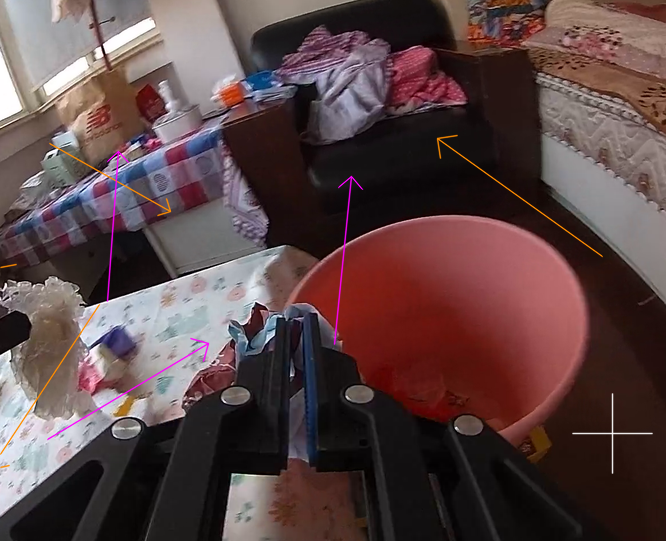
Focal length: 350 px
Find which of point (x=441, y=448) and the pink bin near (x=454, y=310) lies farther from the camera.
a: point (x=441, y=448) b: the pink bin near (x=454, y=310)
b
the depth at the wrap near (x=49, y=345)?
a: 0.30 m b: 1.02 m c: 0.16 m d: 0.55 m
c
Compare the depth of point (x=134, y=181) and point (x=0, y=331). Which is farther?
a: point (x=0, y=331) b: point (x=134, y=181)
b
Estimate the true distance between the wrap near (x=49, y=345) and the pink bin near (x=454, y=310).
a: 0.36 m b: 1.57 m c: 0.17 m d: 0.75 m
a
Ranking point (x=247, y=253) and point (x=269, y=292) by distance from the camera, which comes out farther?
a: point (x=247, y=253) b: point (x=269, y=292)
a
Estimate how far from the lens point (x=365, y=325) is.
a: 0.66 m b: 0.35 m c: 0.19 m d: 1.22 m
b
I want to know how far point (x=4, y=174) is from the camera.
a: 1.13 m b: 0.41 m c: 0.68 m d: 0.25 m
a
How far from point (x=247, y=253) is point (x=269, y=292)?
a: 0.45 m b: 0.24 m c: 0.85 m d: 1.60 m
c
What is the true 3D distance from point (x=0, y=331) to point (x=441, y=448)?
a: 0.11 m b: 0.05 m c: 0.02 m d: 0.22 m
d
